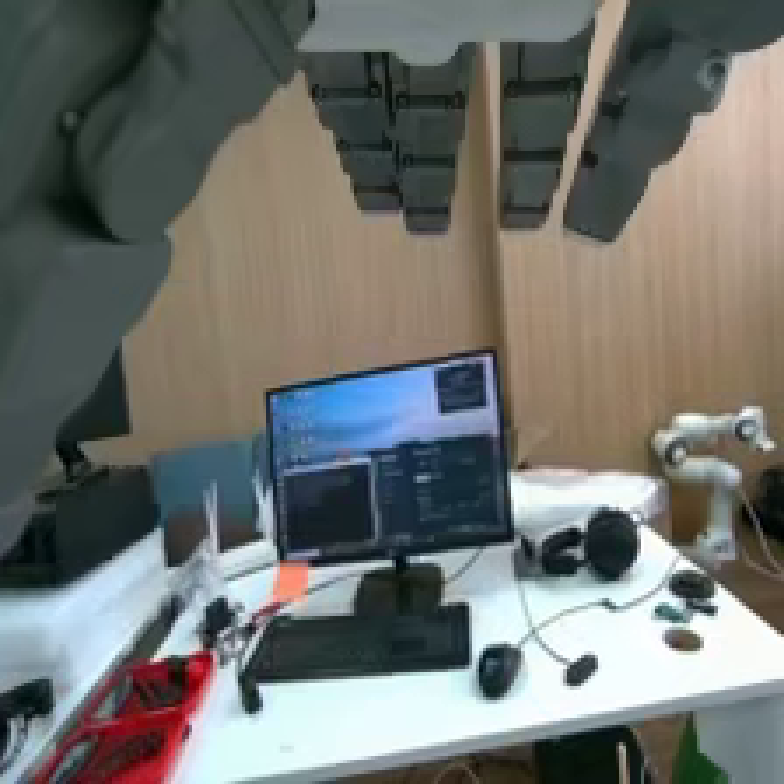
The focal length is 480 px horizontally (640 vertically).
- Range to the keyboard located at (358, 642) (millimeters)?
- 942 millimeters.
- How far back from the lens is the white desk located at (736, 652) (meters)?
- 0.780 meters.
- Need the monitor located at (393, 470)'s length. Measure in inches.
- 21.3 inches.
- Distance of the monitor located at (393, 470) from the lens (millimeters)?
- 1081 millimeters.
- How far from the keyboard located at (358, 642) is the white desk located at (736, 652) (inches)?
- 25.8 inches.
